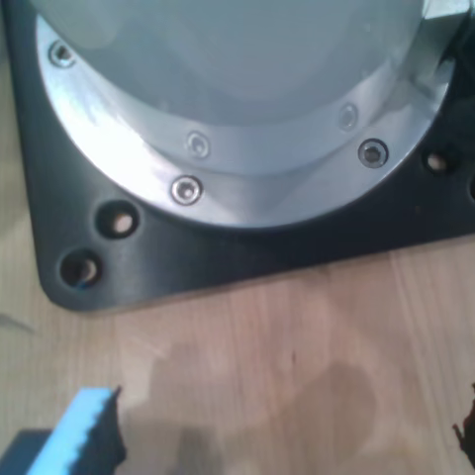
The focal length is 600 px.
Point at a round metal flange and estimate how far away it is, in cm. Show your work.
Pixel: (257, 193)
Edge pixels: (56, 113), (411, 152)
Apparent size = sqrt((411 - 56)^2 + (152 - 113)^2) = 357 px
Real size ≈ 9.8 cm
Distance from the camera = focal length * real size / apparent size = 600 * 9.8 / 357 = 16.5 cm
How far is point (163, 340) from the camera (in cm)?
17.8
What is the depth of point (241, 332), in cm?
17.9
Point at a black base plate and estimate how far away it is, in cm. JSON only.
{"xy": [171, 256], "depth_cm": 17.7}
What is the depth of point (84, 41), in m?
0.086
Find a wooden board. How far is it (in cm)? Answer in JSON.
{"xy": [338, 368], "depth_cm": 17.8}
